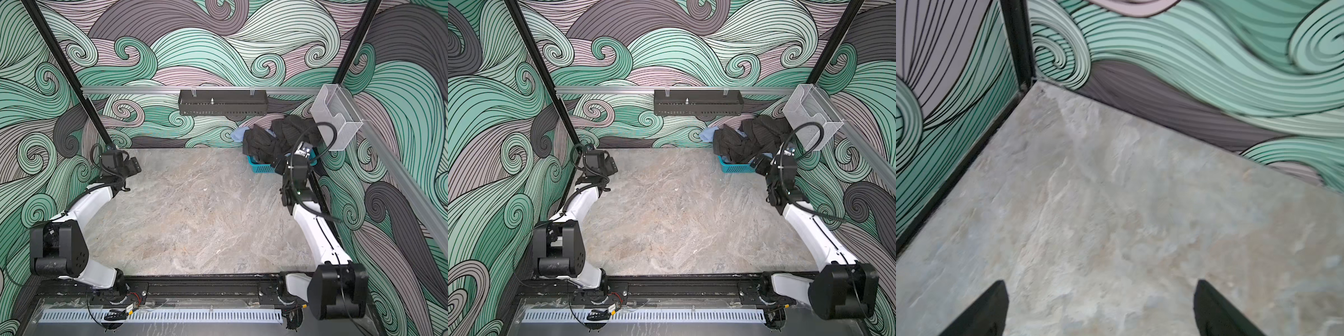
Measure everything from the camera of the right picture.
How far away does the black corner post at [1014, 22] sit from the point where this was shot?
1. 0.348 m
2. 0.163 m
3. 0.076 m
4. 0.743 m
1. 0.348 m
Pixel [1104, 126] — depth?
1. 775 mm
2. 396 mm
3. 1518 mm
2. 396 mm
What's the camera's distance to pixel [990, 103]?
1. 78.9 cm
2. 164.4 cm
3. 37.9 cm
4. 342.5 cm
3. 37.9 cm
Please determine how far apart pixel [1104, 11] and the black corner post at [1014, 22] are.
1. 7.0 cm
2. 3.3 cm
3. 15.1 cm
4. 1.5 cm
3. 15.1 cm
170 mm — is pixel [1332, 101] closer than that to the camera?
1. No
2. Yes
1. No
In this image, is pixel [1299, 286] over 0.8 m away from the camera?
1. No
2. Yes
1. No
